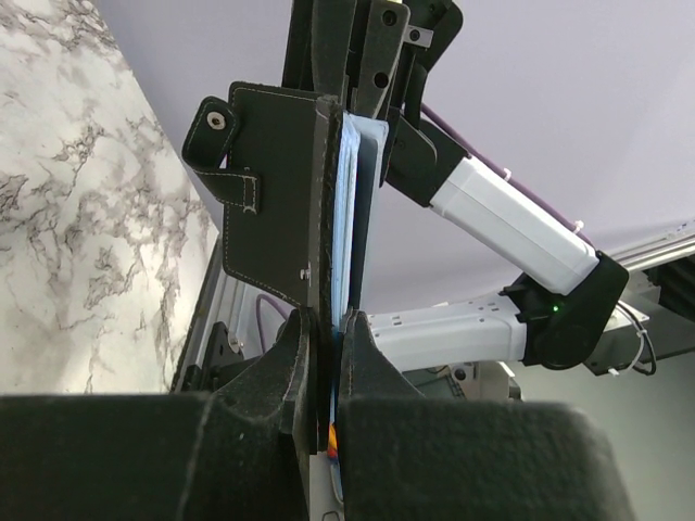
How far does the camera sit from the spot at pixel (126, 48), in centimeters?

53.3

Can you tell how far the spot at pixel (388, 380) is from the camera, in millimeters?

86

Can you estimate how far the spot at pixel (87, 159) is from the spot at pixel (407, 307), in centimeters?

58.3

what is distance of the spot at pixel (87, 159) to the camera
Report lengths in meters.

0.376

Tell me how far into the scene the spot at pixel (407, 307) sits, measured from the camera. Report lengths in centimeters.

81.3

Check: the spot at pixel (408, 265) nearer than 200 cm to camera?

Yes.

